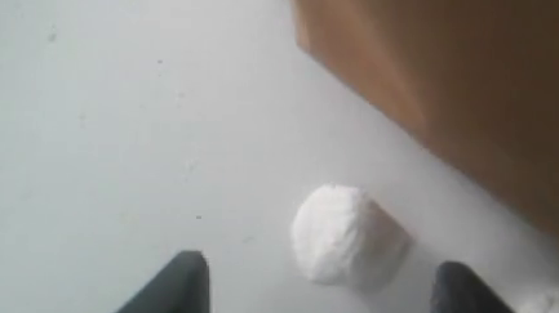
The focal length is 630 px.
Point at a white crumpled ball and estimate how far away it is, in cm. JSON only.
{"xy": [350, 233], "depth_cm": 12.6}
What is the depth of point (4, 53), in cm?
15.2
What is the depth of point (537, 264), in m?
0.139
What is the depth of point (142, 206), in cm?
14.7
